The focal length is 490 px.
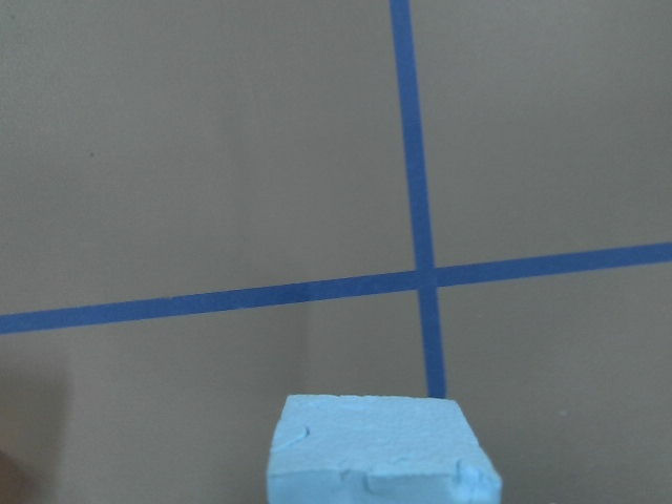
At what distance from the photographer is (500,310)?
26.0cm

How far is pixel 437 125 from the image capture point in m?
0.258

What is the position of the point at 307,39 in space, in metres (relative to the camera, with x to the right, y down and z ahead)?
(-0.015, -0.113, 0.256)

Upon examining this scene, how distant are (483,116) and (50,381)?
26.9 centimetres

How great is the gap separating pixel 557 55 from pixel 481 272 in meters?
0.122

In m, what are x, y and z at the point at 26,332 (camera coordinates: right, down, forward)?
(-0.164, 0.041, 0.258)

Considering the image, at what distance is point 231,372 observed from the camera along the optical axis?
0.259 m

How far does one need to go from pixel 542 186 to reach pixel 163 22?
0.218m

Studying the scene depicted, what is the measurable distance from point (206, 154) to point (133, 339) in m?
0.105

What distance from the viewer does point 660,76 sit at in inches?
10.17

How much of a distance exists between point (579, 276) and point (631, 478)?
11.3 centimetres

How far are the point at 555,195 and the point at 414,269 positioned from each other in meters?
0.085

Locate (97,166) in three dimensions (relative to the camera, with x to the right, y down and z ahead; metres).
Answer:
(-0.126, -0.046, 0.257)

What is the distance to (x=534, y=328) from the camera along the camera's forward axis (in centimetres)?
26.0

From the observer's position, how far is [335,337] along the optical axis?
0.259 meters

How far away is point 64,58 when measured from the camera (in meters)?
0.255

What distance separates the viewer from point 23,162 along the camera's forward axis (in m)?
0.256

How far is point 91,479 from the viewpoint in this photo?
0.259 metres
